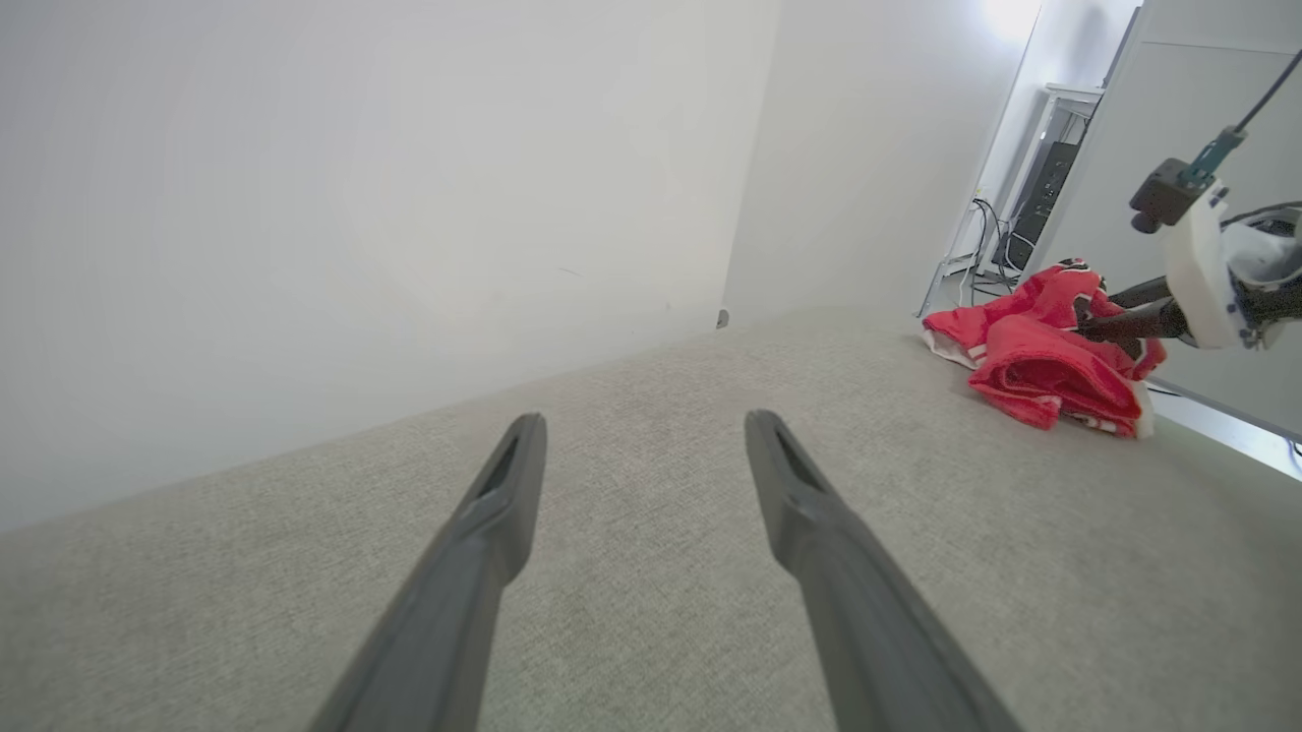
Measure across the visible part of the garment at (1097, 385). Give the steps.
Real size ≈ 15.4 cm
Edges: (999, 298), (1150, 433)
Size in the image = √((1150 − 999)² + (433 − 298)²) = 203 px
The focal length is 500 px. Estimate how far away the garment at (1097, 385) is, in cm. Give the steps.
Depth = focal length × real size ÷ size in the image = 500 × 15.4 ÷ 203 = 37.9 cm
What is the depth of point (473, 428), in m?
0.274
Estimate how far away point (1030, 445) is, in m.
0.300
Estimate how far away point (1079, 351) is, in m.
0.349
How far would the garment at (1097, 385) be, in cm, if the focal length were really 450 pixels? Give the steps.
Depth = focal length × real size ÷ size in the image = 450 × 15.4 ÷ 203 = 34.1 cm
